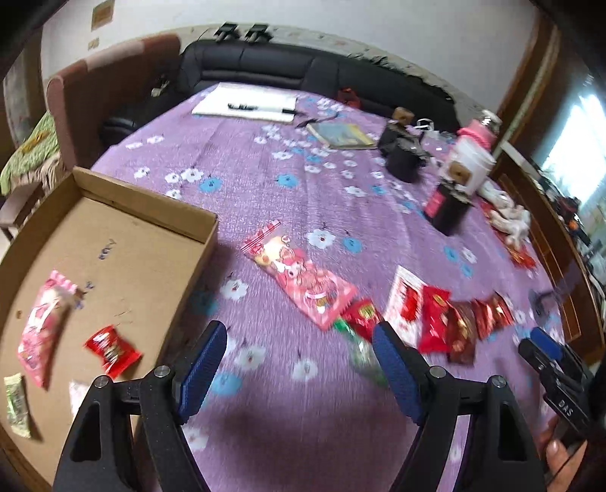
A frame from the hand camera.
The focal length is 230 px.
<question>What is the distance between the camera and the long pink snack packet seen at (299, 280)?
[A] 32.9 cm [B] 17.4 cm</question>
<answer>[B]</answer>
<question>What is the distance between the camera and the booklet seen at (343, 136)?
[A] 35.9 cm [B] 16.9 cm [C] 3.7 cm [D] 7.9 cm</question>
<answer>[A]</answer>
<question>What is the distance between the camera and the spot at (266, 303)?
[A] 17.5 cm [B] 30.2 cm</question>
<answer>[A]</answer>
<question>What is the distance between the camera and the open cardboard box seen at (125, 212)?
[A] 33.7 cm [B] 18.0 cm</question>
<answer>[B]</answer>
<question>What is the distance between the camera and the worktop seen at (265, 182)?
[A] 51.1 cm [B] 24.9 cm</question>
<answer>[B]</answer>
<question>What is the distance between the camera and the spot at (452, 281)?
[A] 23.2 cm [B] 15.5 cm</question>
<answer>[A]</answer>
